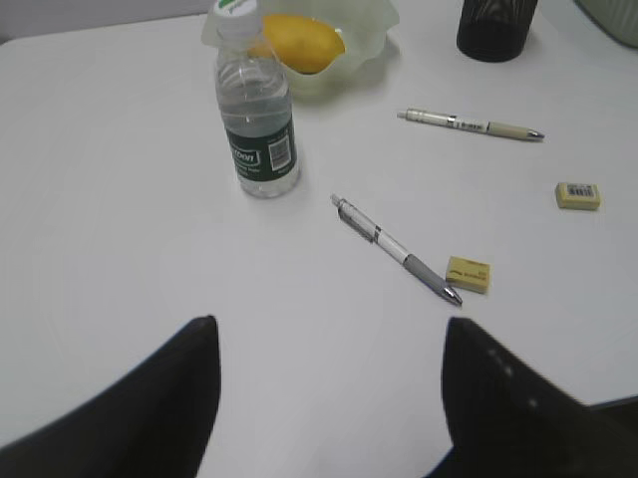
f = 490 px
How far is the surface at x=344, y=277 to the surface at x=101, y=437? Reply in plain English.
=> Around 13.3 inches, point to point.
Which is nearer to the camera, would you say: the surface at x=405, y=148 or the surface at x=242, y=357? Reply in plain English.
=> The surface at x=242, y=357.
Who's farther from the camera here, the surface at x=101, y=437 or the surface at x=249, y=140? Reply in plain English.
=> The surface at x=249, y=140 is more distant.
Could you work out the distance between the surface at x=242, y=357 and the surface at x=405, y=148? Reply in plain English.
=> I'd say 10.2 inches.
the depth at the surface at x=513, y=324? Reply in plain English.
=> 14.6 inches from the camera.
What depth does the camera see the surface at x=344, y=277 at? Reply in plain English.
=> That's 15.9 inches.
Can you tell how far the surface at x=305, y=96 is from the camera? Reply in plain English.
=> It's 21.7 inches away.
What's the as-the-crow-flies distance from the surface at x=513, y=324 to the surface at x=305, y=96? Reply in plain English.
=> Best guess: 12.8 inches.
